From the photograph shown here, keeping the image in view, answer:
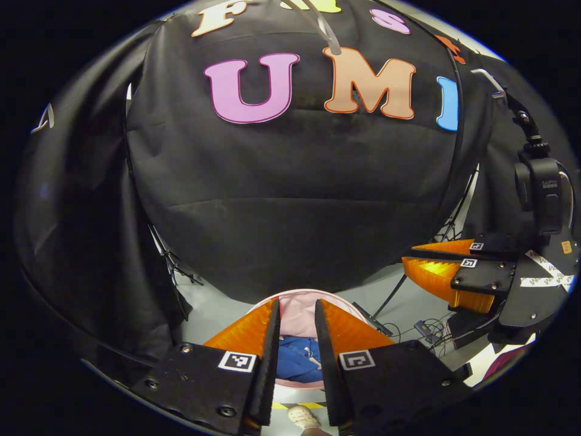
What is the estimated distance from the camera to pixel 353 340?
0.081 m

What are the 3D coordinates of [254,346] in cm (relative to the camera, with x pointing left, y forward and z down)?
(1.9, 7.8, 7.5)

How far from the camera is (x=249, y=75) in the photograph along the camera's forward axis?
33.8 centimetres

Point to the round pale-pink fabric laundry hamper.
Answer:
[296, 298]

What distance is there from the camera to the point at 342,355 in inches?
2.41

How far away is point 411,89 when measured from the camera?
350 mm

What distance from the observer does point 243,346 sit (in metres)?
0.078

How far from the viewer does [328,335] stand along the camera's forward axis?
0.089 metres

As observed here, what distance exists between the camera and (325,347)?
77 millimetres

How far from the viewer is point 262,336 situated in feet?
0.292

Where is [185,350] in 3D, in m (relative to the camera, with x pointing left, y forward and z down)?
(0.049, 0.058, 0.068)

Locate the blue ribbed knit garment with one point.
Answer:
[296,360]
